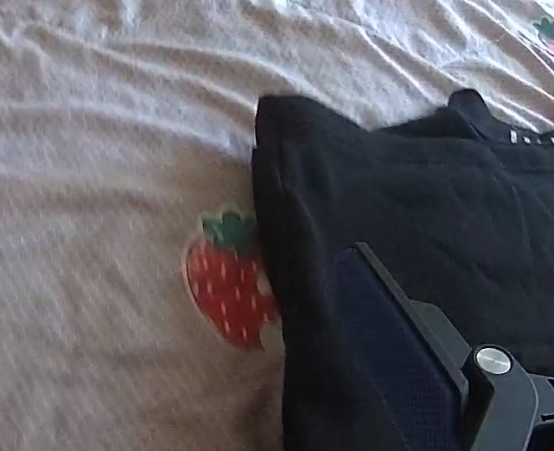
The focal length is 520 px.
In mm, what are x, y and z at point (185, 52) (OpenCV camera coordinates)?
(-56, -108, 305)

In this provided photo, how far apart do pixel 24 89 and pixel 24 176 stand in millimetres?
66

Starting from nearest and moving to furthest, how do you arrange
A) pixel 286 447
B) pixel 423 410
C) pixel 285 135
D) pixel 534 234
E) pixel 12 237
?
pixel 423 410 → pixel 286 447 → pixel 12 237 → pixel 285 135 → pixel 534 234

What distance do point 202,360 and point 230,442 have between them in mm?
39

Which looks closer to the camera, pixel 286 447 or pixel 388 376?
pixel 388 376

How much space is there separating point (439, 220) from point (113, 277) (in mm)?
163

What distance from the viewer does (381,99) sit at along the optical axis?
32.5cm

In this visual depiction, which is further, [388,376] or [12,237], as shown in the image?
[12,237]

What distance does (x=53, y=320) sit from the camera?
0.21 meters

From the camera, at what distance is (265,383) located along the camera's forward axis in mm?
220

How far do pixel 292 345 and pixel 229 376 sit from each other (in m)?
0.04

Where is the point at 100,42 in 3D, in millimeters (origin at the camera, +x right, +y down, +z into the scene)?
(-111, -117, 300)

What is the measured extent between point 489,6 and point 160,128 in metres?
0.34

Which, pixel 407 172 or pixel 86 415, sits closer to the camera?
pixel 86 415

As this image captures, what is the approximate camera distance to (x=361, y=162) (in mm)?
268

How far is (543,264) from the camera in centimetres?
26.9

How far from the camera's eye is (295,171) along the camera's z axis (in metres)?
0.24

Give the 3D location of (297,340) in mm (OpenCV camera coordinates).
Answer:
(10, 45, 198)

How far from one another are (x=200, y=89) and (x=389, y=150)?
0.12m

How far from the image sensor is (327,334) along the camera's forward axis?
0.20 meters

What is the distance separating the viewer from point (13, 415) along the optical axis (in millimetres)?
181

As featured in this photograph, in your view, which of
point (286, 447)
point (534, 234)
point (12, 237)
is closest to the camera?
point (286, 447)

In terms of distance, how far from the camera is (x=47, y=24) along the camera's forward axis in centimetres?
29.6
